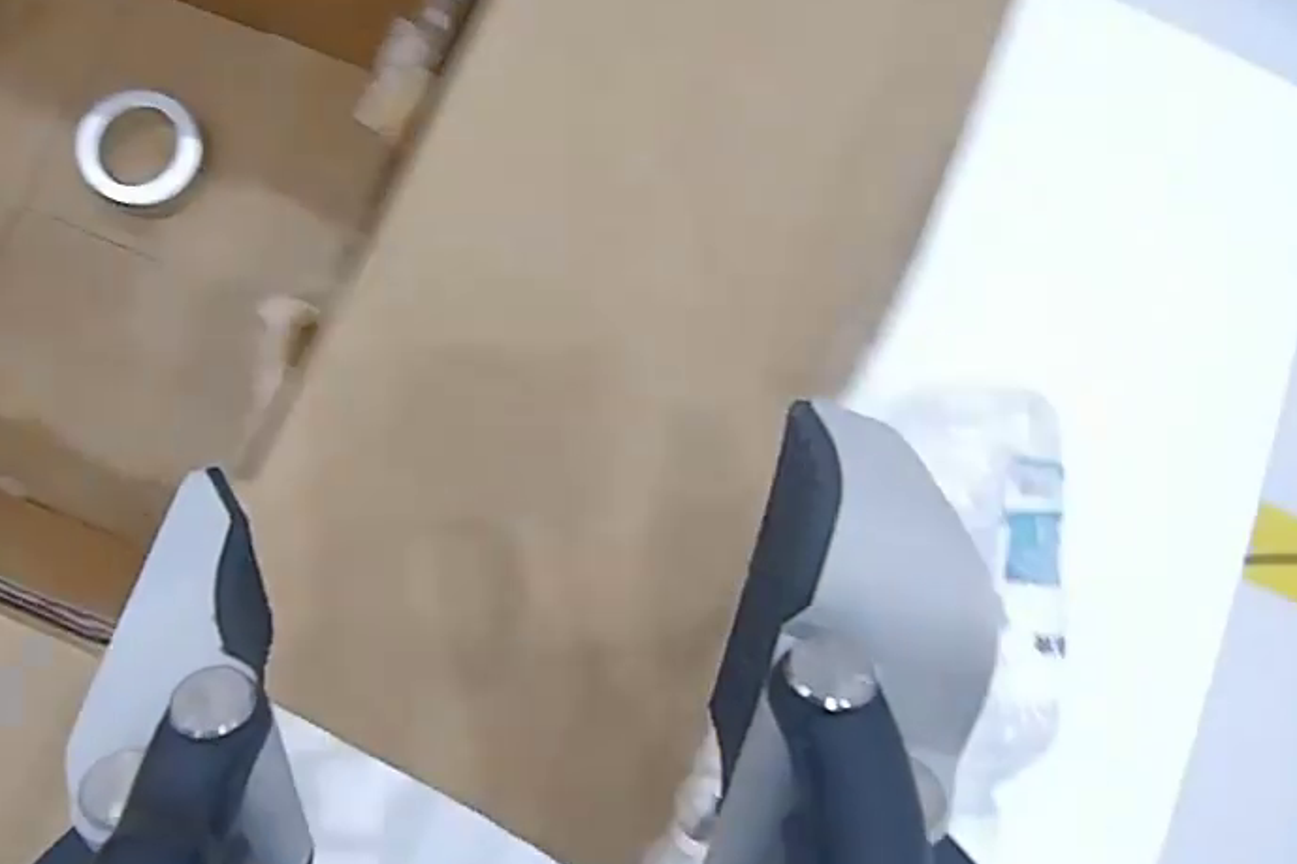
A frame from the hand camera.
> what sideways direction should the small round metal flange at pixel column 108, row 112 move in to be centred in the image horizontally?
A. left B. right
B
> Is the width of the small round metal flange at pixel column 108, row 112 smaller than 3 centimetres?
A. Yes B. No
B
